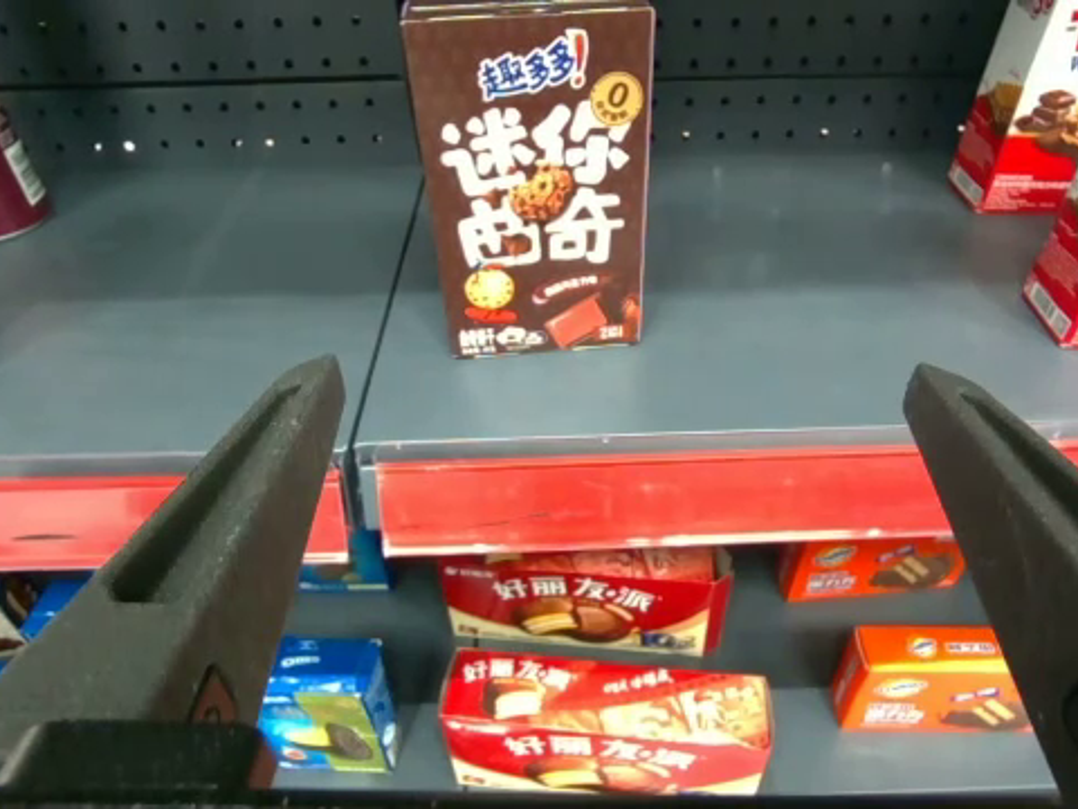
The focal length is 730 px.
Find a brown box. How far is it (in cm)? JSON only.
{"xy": [528, 70], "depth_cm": 26.0}
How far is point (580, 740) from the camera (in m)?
0.512
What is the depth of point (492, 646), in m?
0.676
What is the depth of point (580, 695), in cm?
52.3
